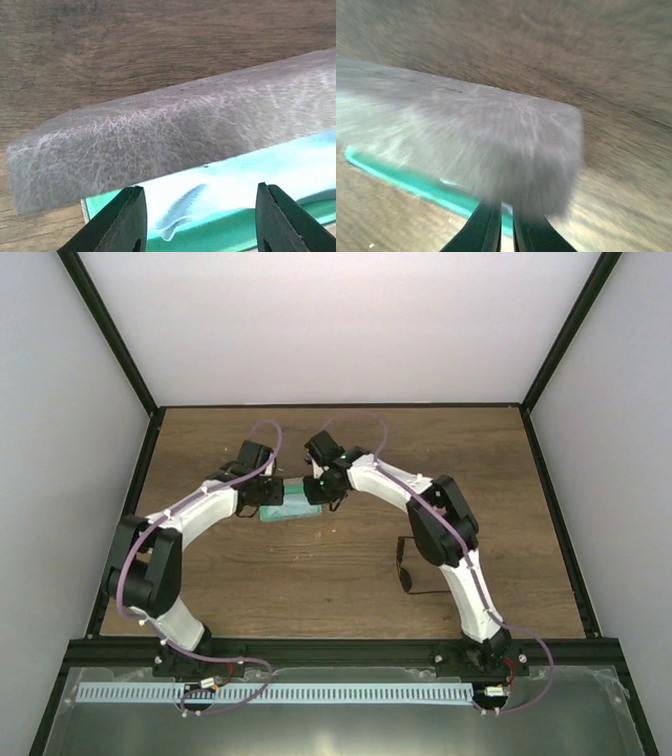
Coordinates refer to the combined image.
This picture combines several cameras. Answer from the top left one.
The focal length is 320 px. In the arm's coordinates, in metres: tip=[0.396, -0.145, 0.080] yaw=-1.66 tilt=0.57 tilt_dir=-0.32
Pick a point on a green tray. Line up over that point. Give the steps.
Green tray: at (233, 232)
Spot straight below the gripper: (184, 175)
Error right in the image ≈ 0.024 m
Error up in the image ≈ -0.028 m
Image right, in the arm's axes = (cos(yaw), sin(yaw)) = (cos(-1.66), sin(-1.66)) = (-0.089, -0.996)
Image up, in the arm's axes = (-sin(yaw), cos(yaw)) = (0.996, -0.089)
Move = error right × image right + error up × image up = 0.024 × (-0.089, -0.996) + (-0.028) × (0.996, -0.089) = (-0.030, -0.021) m
Target = tip + move = (0.396, -0.145) + (-0.030, -0.021) = (0.366, -0.166) m
Distance to move = √((-0.030)² + (-0.021)²) = 0.037 m
Lined up before moving (within 0.02 m)? 0.037 ≥ 0.02, so no
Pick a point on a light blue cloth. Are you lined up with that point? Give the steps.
Light blue cloth: at (278, 171)
Spot straight below the gripper: (184, 175)
Error right in the image ≈ 0.048 m
Error up in the image ≈ 0.000 m
Image right, in the arm's axes = (cos(yaw), sin(yaw)) = (cos(-1.66), sin(-1.66)) = (-0.089, -0.996)
Image up, in the arm's axes = (-sin(yaw), cos(yaw)) = (0.996, -0.089)
Move = error right × image right + error up × image up = 0.048 × (-0.089, -0.996) + 0.000 × (0.996, -0.089) = (-0.004, -0.048) m
Target = tip + move = (0.396, -0.145) + (-0.004, -0.048) = (0.392, -0.193) m
Distance to move = √((-0.004)² + (-0.048)²) = 0.048 m
Lined up (within 0.02 m)? 0.048 ≥ 0.02, so no
